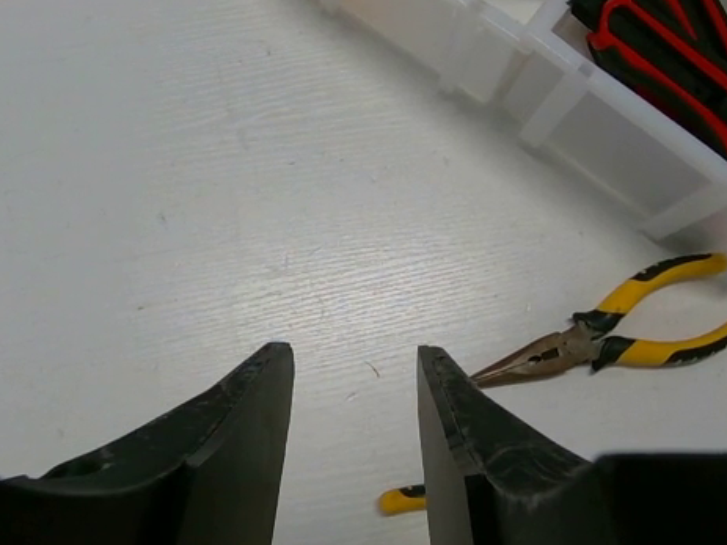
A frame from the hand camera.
Query: Is the direct distance between the white divided tray located at (506,49) and the gripper's fingertips over 410 mm? Answer yes or no.
Result: No.
Query: As pictured, are the gripper fingers to the left or the right of the pliers located at (555,354)?
Result: Left.
Query: Is a 180 mm forward movement of the gripper going to overshoot the pliers located at (555,354) with the fingertips? Answer yes or no.
Result: Yes.
Query: Relative to the photo, should the pliers located at (555,354) be pushed down or up so it arrives at the white divided tray located at (506,49)?
Result: Up.
